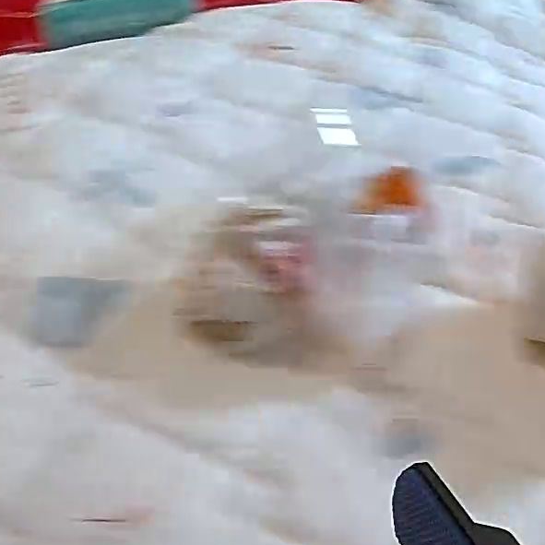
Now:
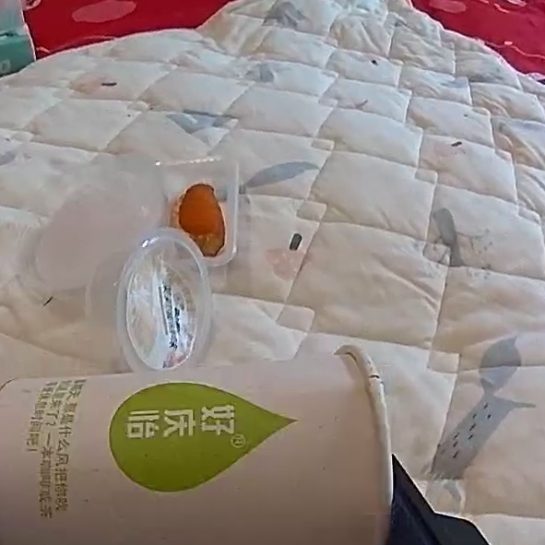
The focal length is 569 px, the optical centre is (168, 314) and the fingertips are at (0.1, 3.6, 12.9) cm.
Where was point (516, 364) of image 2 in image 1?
out of view
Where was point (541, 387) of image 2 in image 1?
out of view
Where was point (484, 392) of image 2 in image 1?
out of view
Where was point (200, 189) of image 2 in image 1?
[405, 171]
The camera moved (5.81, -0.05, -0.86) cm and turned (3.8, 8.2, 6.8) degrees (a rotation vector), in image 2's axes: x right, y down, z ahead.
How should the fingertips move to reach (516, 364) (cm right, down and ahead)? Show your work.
Match in image 1: out of view, so can't triangulate
Depth by eye ~ 22.7 cm
Right of the camera ~ 16.1 cm
Down from the camera ~ 2.3 cm
Offset = (right, down, depth) - fingertips = (16.1, 2.3, 22.7) - (0.1, 3.6, 12.9) = (16.0, -1.3, 9.8) cm
If I closed now, would that point be between the fingertips? no
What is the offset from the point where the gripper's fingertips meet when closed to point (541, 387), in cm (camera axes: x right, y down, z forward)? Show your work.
Match in image 1: out of view, so can't triangulate
Depth by eye ~ 21.1 cm
Right of the camera ~ 16.5 cm
Down from the camera ~ 3.3 cm
Offset = (right, down, depth) - fingertips = (16.5, 3.3, 21.1) - (0.1, 3.6, 12.9) = (16.4, -0.3, 8.2) cm
If I closed now, would that point be between the fingertips? no
